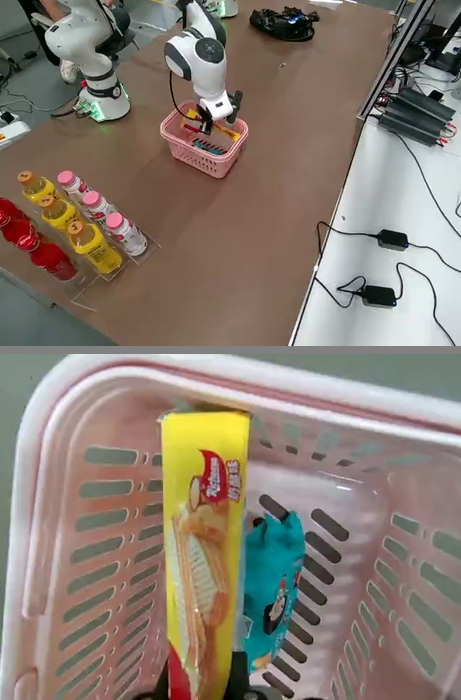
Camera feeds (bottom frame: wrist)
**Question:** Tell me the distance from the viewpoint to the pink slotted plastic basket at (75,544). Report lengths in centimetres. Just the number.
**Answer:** 16.9

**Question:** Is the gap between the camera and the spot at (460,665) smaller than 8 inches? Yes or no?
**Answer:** Yes

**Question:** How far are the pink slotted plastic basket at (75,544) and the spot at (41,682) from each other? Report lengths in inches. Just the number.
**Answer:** 2.9

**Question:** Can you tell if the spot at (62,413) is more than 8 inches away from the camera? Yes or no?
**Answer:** No

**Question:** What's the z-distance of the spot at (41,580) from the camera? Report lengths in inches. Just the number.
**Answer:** 6.1

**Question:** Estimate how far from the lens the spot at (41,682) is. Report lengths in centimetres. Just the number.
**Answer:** 17.1

